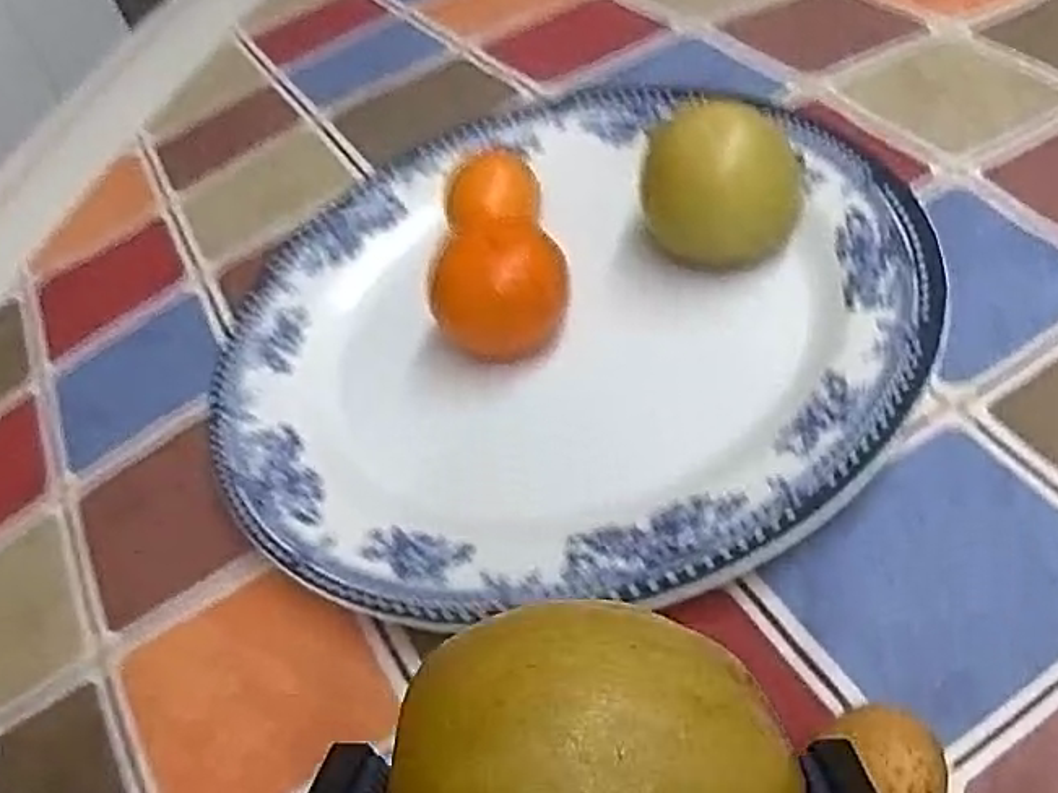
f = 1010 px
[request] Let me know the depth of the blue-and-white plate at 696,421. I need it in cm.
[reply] 25.9 cm.
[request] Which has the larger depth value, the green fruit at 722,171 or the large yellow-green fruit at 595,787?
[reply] Looks like the green fruit.
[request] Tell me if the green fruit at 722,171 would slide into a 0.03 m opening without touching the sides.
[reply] no
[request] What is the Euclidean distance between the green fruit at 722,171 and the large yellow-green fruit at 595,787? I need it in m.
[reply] 0.212 m
